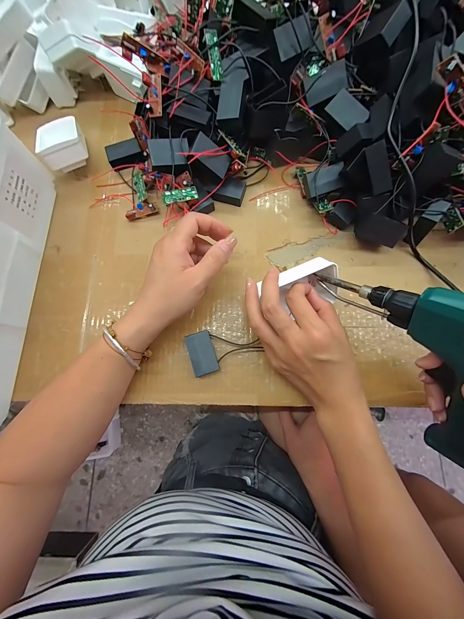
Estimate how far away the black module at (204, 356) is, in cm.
26.5
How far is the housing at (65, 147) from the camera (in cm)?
31.4
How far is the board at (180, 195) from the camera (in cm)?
28.6
